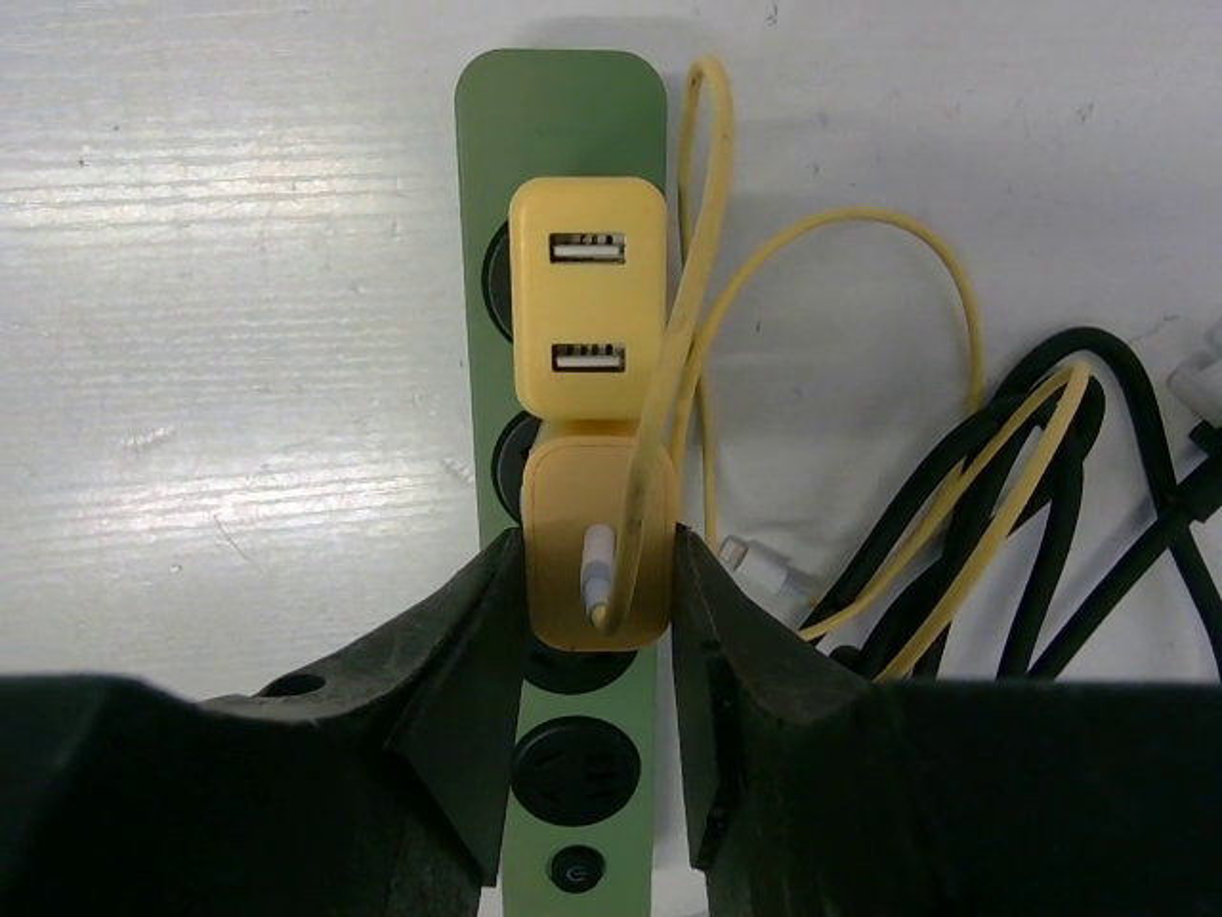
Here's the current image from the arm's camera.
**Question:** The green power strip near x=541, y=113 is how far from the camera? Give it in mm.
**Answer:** Estimated at 157 mm.

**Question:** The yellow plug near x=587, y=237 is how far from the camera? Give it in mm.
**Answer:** Estimated at 123 mm.

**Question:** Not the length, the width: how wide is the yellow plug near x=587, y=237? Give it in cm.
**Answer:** Maybe 2.5 cm.

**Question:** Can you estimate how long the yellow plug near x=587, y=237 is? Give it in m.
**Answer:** around 0.039 m

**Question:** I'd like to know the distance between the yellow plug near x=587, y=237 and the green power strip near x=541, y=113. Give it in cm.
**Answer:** Approximately 5.1 cm.

